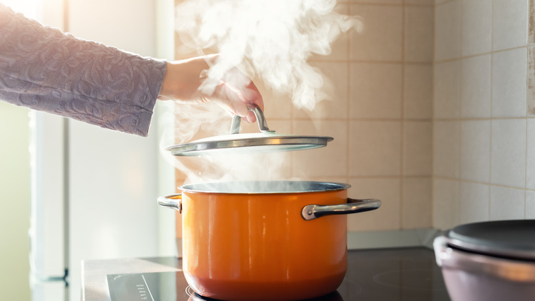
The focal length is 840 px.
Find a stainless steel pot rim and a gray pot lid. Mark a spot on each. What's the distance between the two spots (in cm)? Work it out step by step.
Stainless steel pot rim: pixel (264, 187), depth ≈ 118.8 cm
Gray pot lid: pixel (249, 141), depth ≈ 100.0 cm
Difference across the image ≈ 6.6 cm
Depth difference = 118.8 - 100.0 = 18.8 cm
Distance = sqrt(difference across the image^2 + depth difference^2) = sqrt(6.6^2 + 18.8^2) = 19.9 cm
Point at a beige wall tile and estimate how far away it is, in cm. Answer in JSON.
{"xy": [509, 83], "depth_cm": 129.7}
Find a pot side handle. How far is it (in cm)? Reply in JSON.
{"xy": [339, 208], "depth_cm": 99.3}
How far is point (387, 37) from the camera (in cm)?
149.8
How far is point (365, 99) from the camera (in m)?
1.494
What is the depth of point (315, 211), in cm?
99.8
